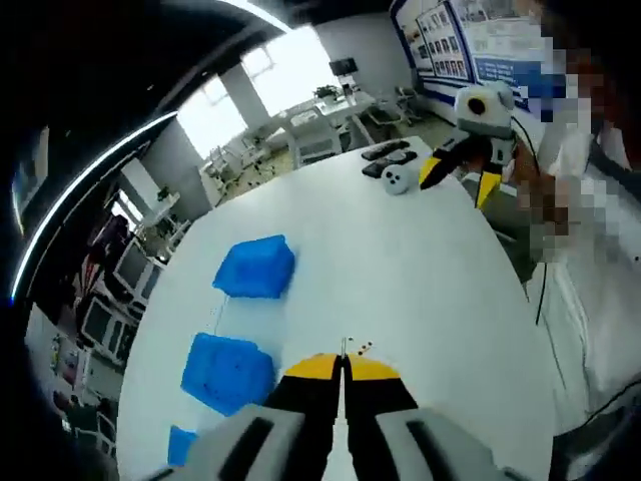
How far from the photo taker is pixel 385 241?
383mm

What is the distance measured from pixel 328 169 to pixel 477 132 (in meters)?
0.556

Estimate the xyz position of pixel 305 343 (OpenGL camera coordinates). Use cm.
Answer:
(-4.6, -12.8, -30.8)

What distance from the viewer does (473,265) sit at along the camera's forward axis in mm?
282

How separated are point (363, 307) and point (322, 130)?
1903 millimetres

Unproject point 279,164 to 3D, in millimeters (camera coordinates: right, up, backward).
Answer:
(-1001, 1715, -3421)

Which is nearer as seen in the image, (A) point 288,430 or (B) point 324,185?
(A) point 288,430

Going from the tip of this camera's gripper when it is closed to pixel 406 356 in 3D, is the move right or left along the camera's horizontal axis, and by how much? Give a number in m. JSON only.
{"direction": "right", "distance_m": 0.093}

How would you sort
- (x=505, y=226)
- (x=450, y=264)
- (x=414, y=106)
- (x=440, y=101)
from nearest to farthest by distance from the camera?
1. (x=450, y=264)
2. (x=505, y=226)
3. (x=440, y=101)
4. (x=414, y=106)

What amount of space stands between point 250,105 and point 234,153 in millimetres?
1150

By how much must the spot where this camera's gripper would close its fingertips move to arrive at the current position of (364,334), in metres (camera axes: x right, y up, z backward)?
(0.043, -0.054, -0.160)

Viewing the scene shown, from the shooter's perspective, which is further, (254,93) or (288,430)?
(254,93)

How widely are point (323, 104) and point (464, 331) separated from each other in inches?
128.73

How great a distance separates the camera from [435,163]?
21.7cm

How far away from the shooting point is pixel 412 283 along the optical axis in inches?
12.09

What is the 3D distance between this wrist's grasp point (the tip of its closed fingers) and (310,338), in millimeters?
202

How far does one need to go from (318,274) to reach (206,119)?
16.708 ft

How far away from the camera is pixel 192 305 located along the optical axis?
49.3 centimetres

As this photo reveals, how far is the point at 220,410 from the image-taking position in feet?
0.710

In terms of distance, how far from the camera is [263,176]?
3303 mm

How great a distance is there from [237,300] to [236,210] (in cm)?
50.0

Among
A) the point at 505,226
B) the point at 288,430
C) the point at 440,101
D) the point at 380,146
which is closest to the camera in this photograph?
the point at 288,430

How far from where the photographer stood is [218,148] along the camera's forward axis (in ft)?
11.264

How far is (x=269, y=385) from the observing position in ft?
0.908

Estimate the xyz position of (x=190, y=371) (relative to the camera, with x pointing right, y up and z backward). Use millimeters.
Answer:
(-271, -207, -286)

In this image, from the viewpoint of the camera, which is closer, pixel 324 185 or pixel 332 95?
pixel 324 185

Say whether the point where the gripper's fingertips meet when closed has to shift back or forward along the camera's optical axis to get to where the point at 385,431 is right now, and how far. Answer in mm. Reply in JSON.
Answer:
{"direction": "back", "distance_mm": 78}
